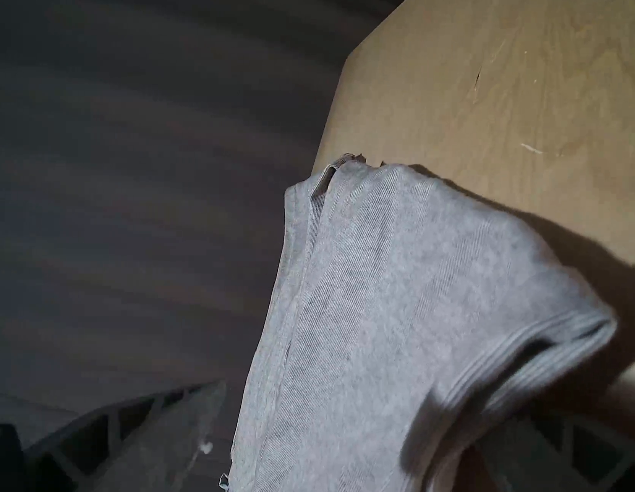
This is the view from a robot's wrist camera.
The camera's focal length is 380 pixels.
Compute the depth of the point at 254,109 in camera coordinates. 101.3 cm
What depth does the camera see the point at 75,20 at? 88.9 cm
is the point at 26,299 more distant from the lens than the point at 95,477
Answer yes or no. Yes
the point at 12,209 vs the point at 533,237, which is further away The point at 12,209
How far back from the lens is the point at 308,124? 104.4 cm
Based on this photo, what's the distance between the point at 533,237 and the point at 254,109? 100.2 cm
